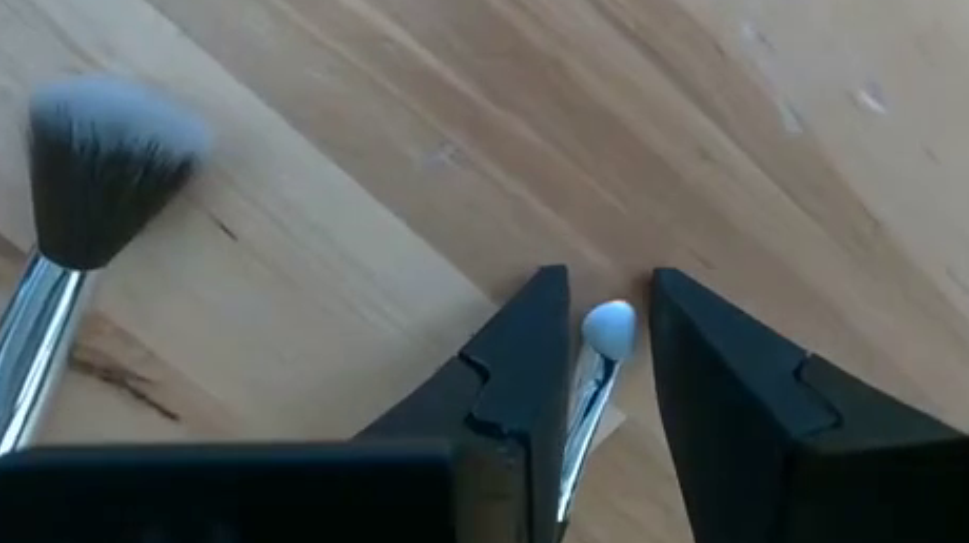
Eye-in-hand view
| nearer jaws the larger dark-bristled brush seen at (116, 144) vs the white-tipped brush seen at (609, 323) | white-tipped brush |
